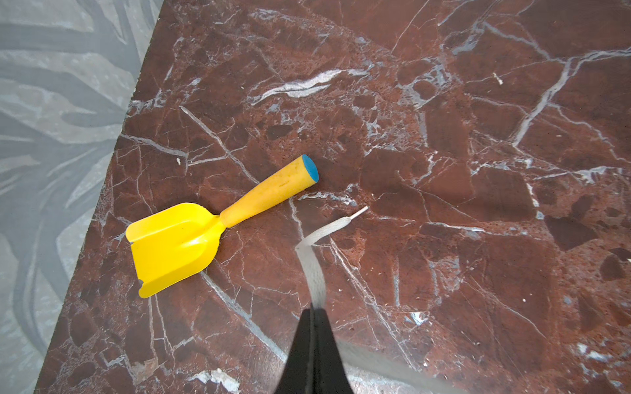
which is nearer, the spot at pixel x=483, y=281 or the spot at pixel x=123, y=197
spot at pixel x=483, y=281
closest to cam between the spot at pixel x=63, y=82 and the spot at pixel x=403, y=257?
spot at pixel x=403, y=257
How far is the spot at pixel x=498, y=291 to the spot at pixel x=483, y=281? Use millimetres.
12
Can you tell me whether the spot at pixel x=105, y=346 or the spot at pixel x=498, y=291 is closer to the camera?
spot at pixel x=498, y=291
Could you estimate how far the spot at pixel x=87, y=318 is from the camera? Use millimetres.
250
